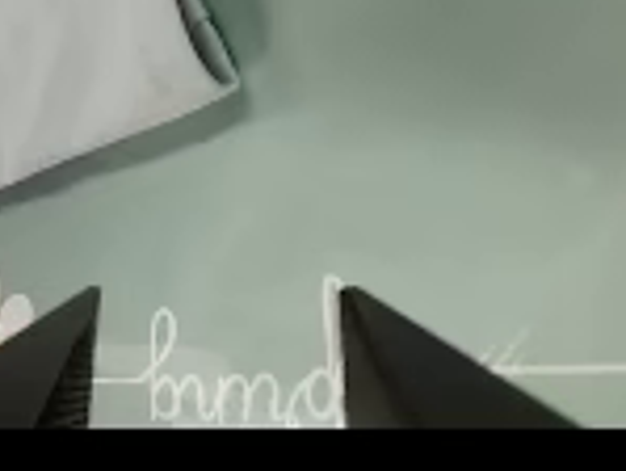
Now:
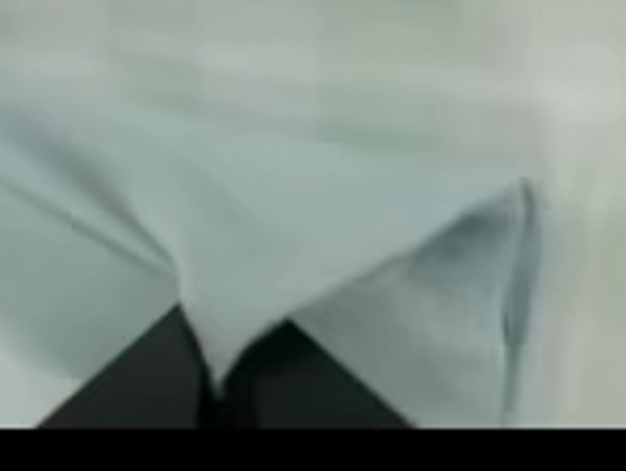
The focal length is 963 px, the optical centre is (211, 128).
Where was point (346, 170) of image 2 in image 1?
out of view
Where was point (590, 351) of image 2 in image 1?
out of view
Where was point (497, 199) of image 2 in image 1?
out of view
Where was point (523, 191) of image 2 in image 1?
out of view
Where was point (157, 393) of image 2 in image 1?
on the gripper
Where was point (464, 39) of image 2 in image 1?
out of view
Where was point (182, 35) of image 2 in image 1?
out of view
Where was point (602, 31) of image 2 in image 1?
out of view
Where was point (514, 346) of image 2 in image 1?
out of view
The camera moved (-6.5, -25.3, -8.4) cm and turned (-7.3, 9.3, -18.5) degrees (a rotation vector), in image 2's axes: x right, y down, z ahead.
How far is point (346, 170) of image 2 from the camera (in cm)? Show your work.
Match in image 1: out of view, so can't triangulate
Depth by eye ≈ 26.4 cm
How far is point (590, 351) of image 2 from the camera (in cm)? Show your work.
Match in image 1: out of view, so can't triangulate
Depth by eye ≈ 23.4 cm
